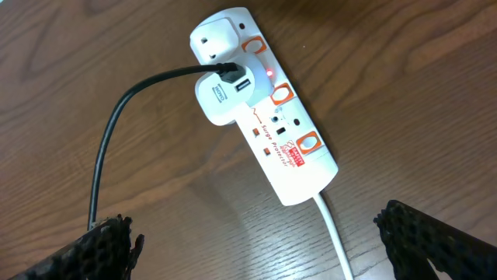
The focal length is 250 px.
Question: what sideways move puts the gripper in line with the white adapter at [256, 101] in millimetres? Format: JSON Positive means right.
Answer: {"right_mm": 8}

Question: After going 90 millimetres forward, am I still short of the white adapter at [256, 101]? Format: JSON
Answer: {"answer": true}

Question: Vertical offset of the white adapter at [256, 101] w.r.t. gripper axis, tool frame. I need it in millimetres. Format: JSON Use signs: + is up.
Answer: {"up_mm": 9}

